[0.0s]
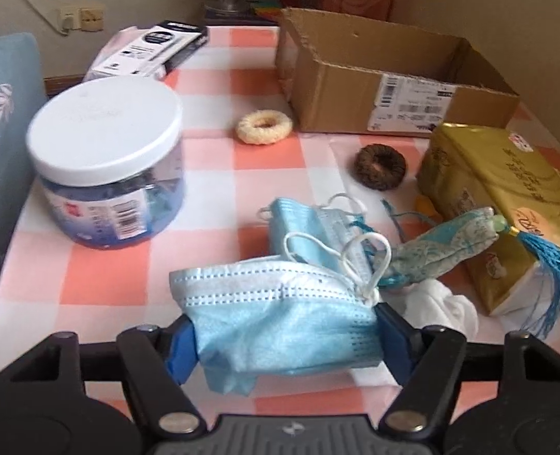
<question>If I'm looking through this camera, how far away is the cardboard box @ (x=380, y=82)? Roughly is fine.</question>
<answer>0.28 m</answer>
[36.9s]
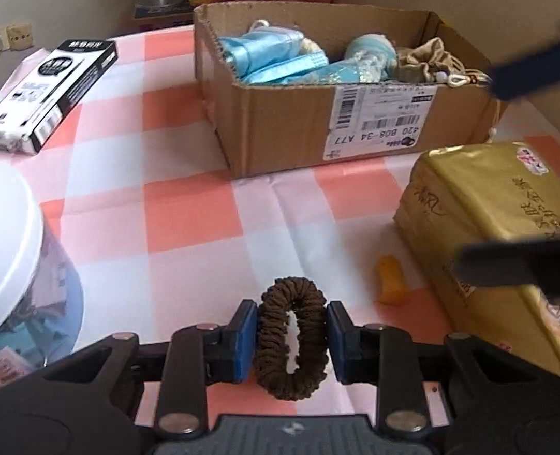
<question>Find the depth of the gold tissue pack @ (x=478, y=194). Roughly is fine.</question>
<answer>0.17 m</answer>
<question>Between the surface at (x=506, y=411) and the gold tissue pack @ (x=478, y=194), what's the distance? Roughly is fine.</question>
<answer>0.13 m</answer>
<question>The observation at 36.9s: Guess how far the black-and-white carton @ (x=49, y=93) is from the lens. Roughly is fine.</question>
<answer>0.26 m</answer>
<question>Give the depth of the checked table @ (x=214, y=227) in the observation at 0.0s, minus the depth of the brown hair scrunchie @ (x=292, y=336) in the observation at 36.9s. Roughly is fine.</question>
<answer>0.10 m</answer>
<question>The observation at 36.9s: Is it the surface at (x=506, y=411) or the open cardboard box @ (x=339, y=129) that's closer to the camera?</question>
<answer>The surface at (x=506, y=411)</answer>
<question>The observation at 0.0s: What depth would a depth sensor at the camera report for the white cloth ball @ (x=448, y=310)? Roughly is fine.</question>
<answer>0.18 m</answer>
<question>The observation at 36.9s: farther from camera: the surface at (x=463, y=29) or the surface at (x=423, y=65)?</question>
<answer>The surface at (x=463, y=29)</answer>
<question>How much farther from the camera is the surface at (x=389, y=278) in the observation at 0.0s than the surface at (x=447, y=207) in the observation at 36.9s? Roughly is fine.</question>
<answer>0.04 m</answer>
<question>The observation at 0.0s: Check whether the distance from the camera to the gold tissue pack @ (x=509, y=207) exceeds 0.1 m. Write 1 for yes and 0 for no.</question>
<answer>1</answer>
